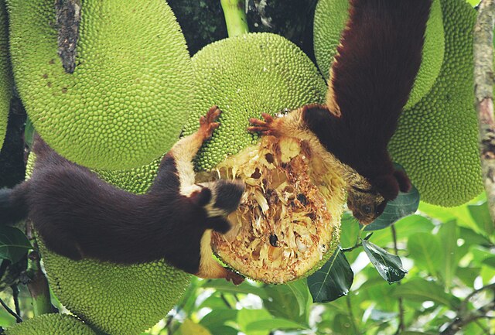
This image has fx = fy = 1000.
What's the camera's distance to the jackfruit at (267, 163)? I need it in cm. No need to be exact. 167cm
